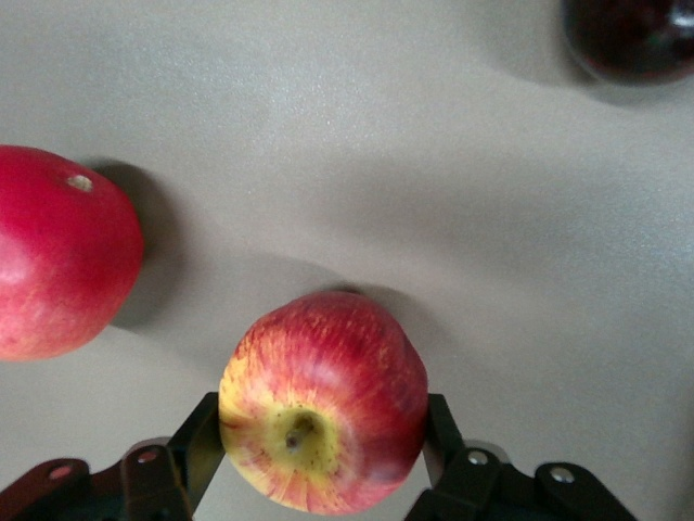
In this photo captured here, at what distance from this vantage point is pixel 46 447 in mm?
231

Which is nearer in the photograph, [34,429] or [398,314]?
[398,314]

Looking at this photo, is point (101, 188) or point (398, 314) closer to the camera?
point (101, 188)

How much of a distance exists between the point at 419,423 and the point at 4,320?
0.448ft

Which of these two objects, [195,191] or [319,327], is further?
[195,191]

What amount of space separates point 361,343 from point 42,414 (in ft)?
0.67

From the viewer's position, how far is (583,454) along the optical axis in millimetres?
190

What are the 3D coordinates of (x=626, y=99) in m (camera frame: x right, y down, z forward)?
(0.101, -0.061, 0.153)

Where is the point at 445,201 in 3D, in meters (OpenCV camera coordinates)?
(0.038, -0.026, 0.171)

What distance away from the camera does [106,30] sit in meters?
0.17

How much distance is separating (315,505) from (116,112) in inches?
6.85

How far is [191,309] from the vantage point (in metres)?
0.20

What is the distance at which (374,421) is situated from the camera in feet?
0.41

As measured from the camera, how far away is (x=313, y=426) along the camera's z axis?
0.446 feet

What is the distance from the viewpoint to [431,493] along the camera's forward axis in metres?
0.09

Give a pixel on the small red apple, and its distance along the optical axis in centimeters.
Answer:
(326, 417), 12.8 centimeters

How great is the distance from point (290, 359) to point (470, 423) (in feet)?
0.35

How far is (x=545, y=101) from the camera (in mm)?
157
